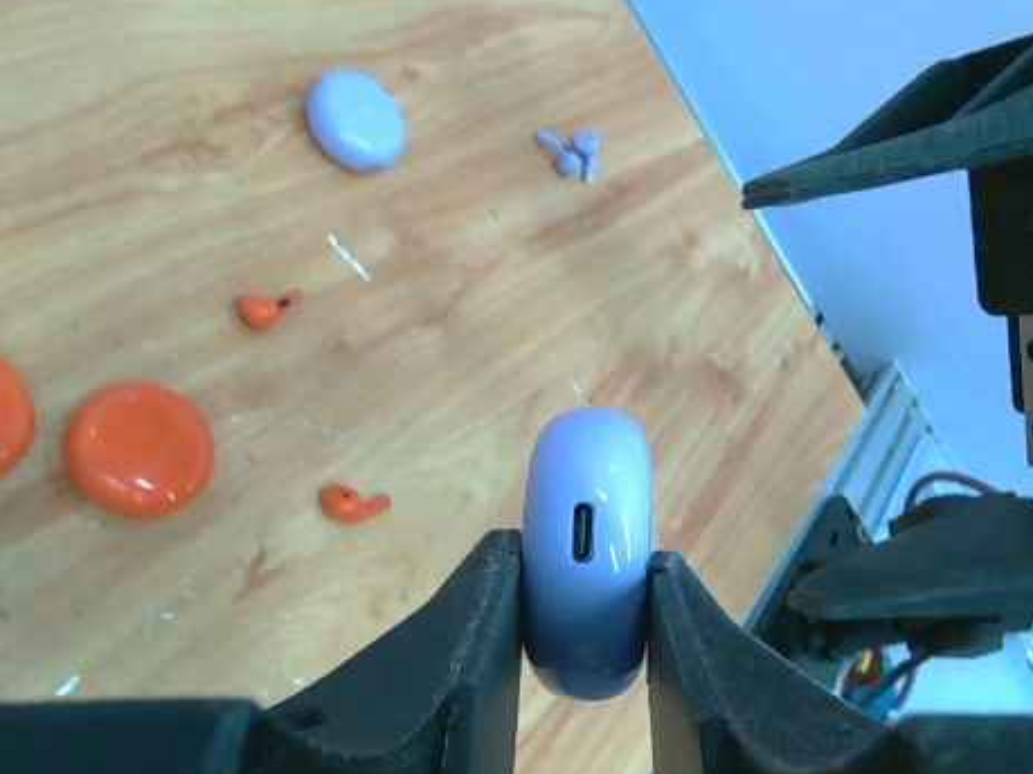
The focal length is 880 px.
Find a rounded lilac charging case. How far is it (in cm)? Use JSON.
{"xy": [586, 484], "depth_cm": 13.2}
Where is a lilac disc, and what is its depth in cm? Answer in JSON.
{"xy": [354, 122], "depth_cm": 41.4}
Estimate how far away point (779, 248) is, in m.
0.800
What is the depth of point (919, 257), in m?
0.748
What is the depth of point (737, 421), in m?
0.600
